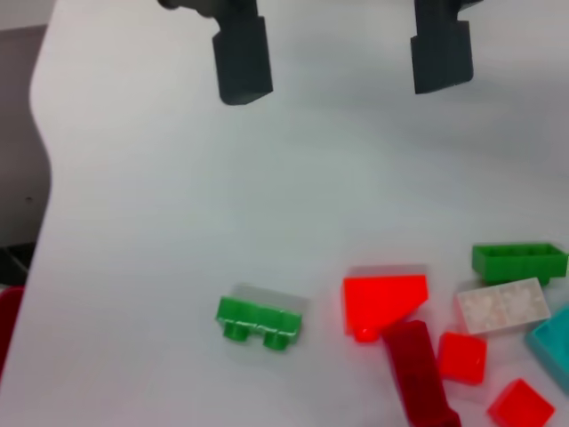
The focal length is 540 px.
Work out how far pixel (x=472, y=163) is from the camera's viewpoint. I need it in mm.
239
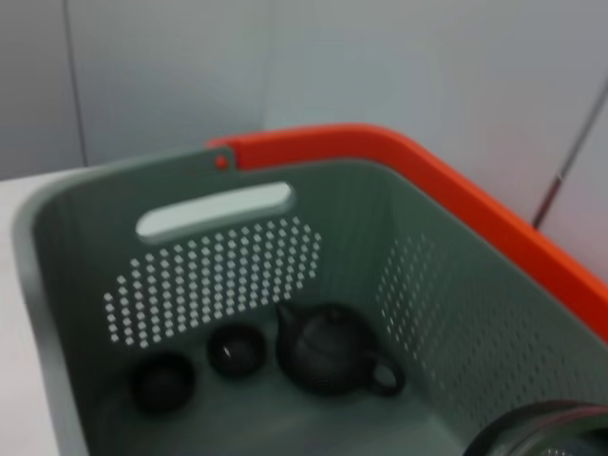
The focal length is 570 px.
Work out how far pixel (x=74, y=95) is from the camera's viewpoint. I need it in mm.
622
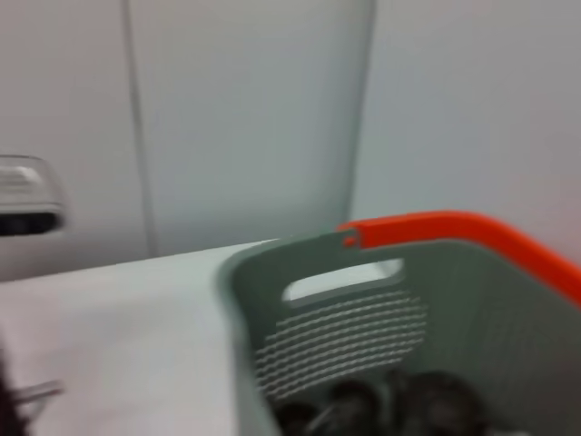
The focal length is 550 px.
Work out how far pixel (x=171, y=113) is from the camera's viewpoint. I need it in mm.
650
